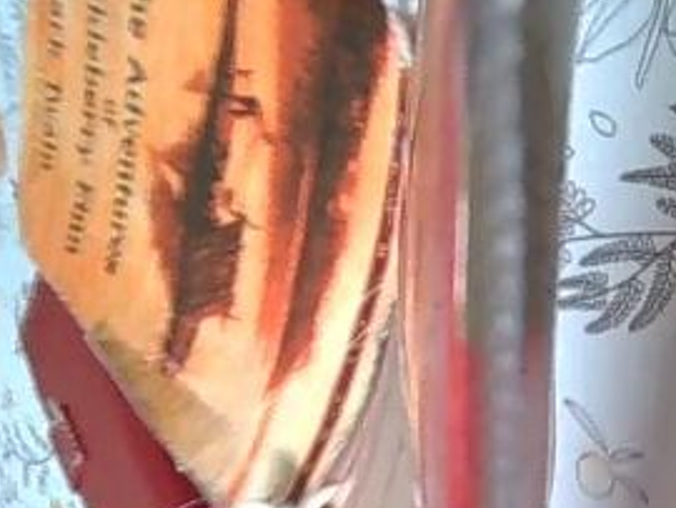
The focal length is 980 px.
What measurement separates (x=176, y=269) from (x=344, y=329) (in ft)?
0.210

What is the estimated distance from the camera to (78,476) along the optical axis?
33.7 cm

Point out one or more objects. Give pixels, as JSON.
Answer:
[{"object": "red packet", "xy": [491, 409]}]

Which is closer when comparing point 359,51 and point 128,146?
point 359,51

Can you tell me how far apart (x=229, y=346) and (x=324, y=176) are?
0.154ft

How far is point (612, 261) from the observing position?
150mm

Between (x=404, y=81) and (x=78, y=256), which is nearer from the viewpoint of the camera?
(x=404, y=81)

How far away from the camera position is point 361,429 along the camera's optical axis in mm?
168

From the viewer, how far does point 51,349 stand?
0.338m

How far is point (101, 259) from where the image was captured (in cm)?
25.6

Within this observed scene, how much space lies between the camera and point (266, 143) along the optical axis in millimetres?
190

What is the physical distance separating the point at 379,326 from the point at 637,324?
0.042 meters

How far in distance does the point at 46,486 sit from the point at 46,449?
0.023 metres

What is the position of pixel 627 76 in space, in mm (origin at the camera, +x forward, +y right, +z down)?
(144, 43, -26)

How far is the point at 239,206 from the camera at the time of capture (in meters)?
0.200

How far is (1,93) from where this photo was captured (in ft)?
1.318

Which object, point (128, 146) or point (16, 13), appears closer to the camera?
point (128, 146)

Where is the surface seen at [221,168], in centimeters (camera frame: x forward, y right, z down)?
(20.5, -2.3, -1.6)
